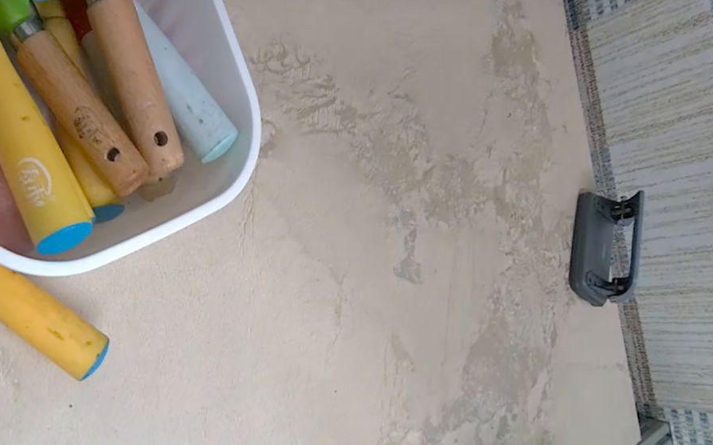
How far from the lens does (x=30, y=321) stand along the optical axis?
22.4 cm

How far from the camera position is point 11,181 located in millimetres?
202

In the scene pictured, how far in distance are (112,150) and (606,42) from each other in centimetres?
63.5

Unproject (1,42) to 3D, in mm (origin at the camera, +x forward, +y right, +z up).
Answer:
(231, -165, 80)

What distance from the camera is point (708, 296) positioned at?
26.46 inches

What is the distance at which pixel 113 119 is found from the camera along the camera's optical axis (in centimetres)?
24.4

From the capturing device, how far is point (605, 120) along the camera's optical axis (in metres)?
0.726

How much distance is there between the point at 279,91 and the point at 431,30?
0.615 ft

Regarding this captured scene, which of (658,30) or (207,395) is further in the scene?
(658,30)

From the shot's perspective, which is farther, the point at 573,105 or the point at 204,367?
the point at 573,105

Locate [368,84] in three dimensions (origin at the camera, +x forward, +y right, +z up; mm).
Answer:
(451, 4, 100)

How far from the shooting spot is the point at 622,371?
2.161 ft

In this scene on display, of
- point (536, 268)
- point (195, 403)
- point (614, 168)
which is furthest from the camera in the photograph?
point (614, 168)

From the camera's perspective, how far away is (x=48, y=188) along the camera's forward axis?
0.203 metres

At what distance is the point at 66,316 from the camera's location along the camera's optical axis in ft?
0.769

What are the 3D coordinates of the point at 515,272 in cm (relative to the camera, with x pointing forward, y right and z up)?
(54.8, 14.1, -4.7)

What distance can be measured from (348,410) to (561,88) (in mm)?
428

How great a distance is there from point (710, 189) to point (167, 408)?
609 millimetres

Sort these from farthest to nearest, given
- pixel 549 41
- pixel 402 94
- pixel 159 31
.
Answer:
pixel 549 41
pixel 402 94
pixel 159 31

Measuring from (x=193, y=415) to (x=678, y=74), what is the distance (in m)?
0.616

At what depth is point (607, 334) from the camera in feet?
2.123

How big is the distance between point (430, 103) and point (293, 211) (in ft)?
0.595

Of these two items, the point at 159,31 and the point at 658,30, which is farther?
the point at 658,30
